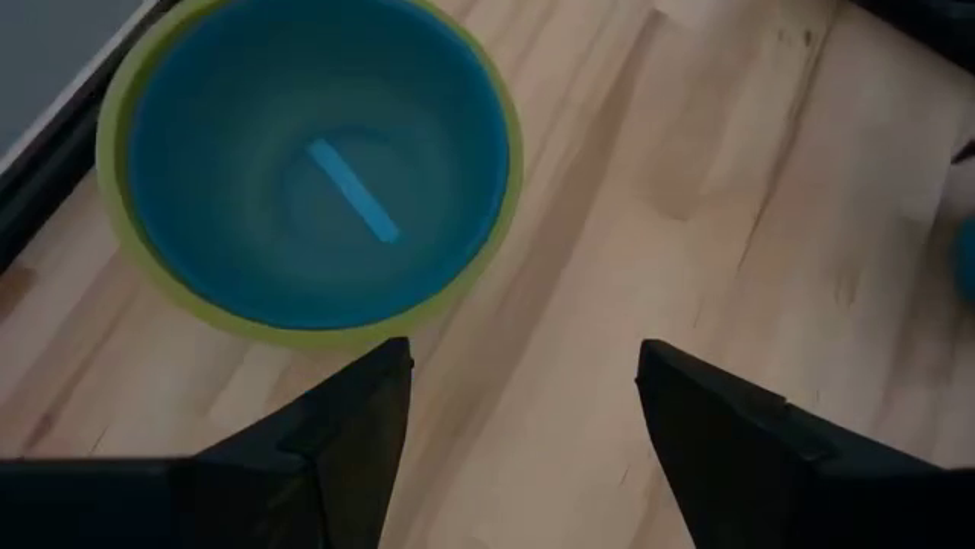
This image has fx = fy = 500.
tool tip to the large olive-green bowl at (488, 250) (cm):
13.3
